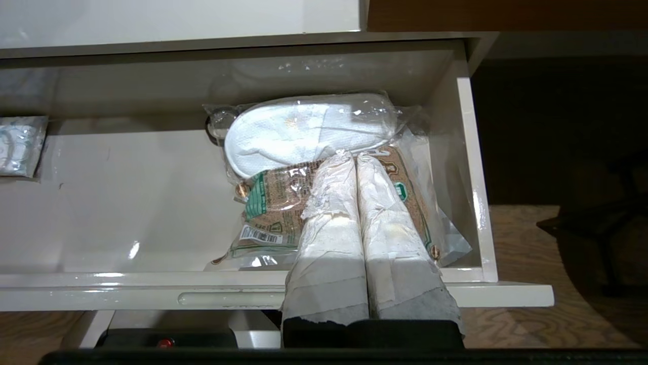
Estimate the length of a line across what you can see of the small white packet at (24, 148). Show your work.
True size: about 10.5 cm
Edges: (24, 116), (24, 177)
Size in pixels = 177 - 116 = 61 px
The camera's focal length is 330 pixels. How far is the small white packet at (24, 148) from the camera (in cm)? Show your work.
Distance = focal length * true size / size in pixels = 330 * 10.5 / 61 = 56.8 cm
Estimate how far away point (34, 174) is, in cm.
55.9
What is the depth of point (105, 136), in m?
0.573
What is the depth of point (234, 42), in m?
0.379
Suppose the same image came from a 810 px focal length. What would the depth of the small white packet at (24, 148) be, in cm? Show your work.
Distance = focal length * true size / size in pixels = 810 * 10.5 / 61 = 139.4 cm
